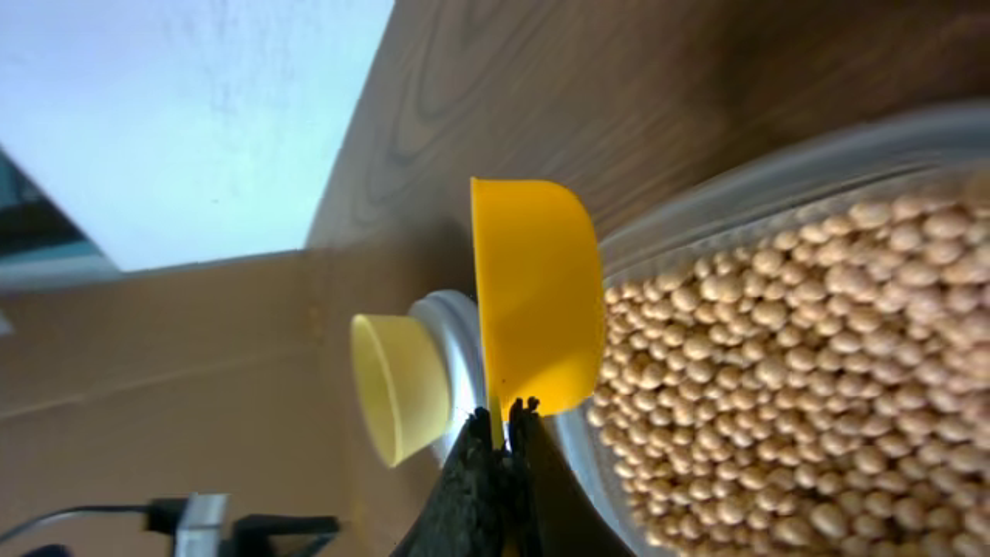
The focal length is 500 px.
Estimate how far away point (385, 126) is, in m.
0.521
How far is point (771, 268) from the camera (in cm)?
13.2
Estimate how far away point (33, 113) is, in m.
0.484
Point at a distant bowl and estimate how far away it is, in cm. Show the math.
Location: (393, 386)
Edge pixels: (385, 315), (418, 450)
Size in pixels = sqrt((418 - 385)**2 + (450 - 315)**2) = 139 px
Actual size ~ 10.1 cm
Distance = focal length * actual size / size in pixels = 500 * 10.1 / 139 = 36.3 cm
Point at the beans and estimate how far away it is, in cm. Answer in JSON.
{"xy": [774, 386], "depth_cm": 13.9}
